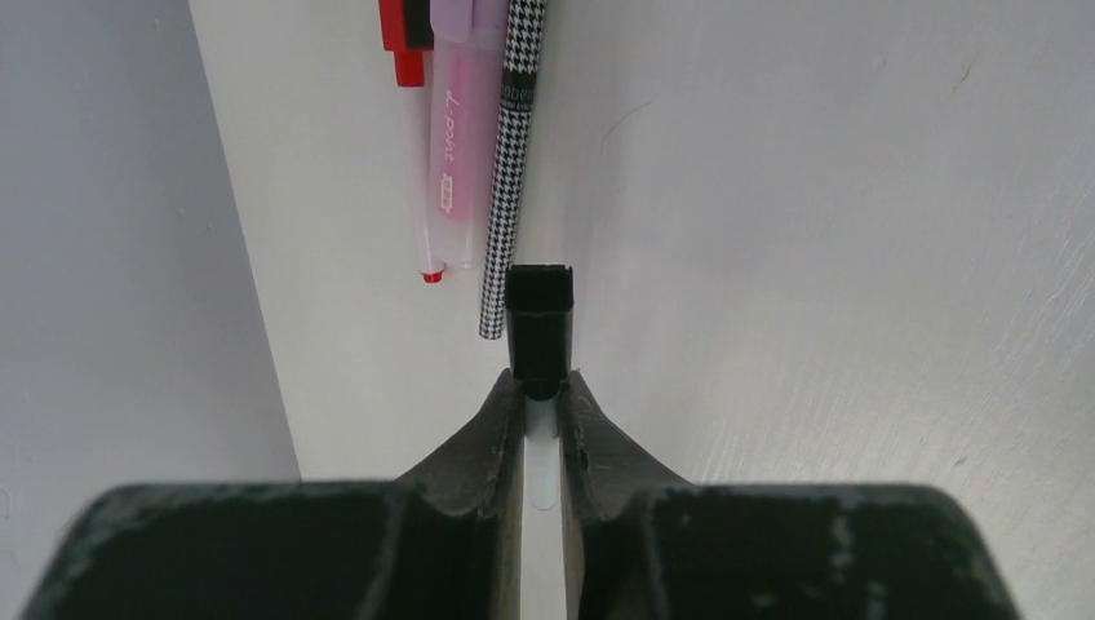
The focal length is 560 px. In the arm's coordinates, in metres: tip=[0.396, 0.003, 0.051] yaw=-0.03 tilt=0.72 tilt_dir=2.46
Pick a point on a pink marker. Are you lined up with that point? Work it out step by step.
Pink marker: pixel (477, 26)
Going straight down, the gripper lands at: (618, 319)
Error right in the picture ≈ -0.044 m
Error up in the picture ≈ 0.085 m
Picture right, in the arm's axes = (cos(yaw), sin(yaw)) = (cos(-0.03), sin(-0.03)) = (1.000, -0.030)
Picture up, in the arm's axes = (-sin(yaw), cos(yaw)) = (0.030, 1.000)
Move = error right × picture right + error up × picture up = -0.044 × (1.000, -0.030) + 0.085 × (0.030, 1.000) = (-0.041, 0.086) m
Target = tip + move = (0.396, 0.003) + (-0.041, 0.086) = (0.355, 0.089) m
Distance to move = √((-0.041)² + 0.086²) = 0.095 m
Lined up (within 0.02 m)? 0.095 ≥ 0.02, so no
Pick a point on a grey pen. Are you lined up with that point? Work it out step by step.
Grey pen: pixel (518, 84)
Going straight down, the gripper lands at: (618, 319)
Error right in the picture ≈ -0.031 m
Error up in the picture ≈ 0.070 m
Picture right, in the arm's axes = (cos(yaw), sin(yaw)) = (cos(-0.03), sin(-0.03)) = (1.000, -0.030)
Picture up, in the arm's axes = (-sin(yaw), cos(yaw)) = (0.030, 1.000)
Move = error right × picture right + error up × picture up = -0.031 × (1.000, -0.030) + 0.070 × (0.030, 1.000) = (-0.029, 0.071) m
Target = tip + move = (0.396, 0.003) + (-0.029, 0.071) = (0.367, 0.074) m
Distance to move = √((-0.029)² + 0.071²) = 0.077 m
Lined up (within 0.02 m)? 0.077 ≥ 0.02, so no
